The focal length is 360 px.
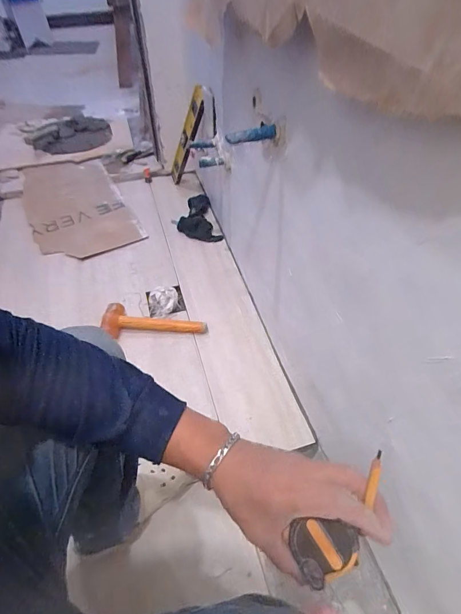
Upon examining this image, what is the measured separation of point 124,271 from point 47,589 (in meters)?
0.93

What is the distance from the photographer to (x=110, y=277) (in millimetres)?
1169

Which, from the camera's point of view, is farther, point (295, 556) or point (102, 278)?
point (102, 278)

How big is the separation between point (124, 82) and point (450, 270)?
245.2cm

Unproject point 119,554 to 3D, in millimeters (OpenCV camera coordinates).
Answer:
(-208, 464, 672)

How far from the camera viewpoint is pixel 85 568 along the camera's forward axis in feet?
2.13

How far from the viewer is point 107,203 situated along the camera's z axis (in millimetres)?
1394

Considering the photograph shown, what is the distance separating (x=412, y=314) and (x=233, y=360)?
588mm

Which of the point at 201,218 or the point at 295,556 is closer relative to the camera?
the point at 295,556

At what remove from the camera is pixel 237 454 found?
0.32 metres

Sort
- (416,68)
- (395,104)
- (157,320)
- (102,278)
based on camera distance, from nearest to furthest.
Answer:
1. (416,68)
2. (395,104)
3. (157,320)
4. (102,278)

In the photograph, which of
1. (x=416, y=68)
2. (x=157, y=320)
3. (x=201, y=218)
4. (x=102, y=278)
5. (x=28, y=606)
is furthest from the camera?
(x=201, y=218)

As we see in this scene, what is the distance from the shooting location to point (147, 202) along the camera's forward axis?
1.42m

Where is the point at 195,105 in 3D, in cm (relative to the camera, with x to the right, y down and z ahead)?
(-10.8, -61.9, 110.3)

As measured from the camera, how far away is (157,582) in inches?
25.66

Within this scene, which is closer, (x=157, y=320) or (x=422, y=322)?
(x=422, y=322)

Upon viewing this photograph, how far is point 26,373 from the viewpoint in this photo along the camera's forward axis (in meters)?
0.33

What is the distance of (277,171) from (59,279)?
816 millimetres

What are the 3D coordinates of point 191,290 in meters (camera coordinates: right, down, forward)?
(-0.124, -0.054, 1.150)

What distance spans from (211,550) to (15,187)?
1.55 m

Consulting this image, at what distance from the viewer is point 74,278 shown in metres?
1.15

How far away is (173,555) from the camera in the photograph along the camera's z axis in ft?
2.24

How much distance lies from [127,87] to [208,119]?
1456 mm
